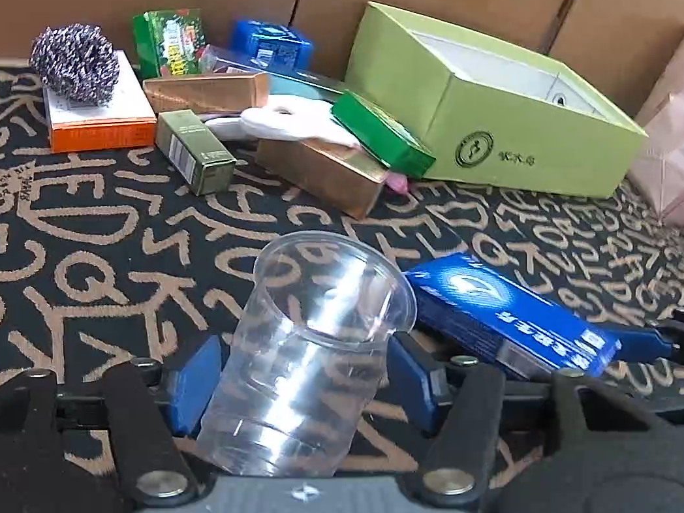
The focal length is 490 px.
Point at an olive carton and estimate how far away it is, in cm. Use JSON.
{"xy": [195, 151], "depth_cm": 26.2}
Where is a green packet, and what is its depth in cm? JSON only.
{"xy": [383, 135], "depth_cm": 29.3}
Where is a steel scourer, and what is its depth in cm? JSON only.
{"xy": [74, 63], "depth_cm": 25.4}
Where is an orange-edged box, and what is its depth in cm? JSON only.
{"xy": [100, 115], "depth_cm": 26.9}
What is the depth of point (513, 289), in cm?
22.1
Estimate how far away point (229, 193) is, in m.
0.280
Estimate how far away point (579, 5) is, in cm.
48.4
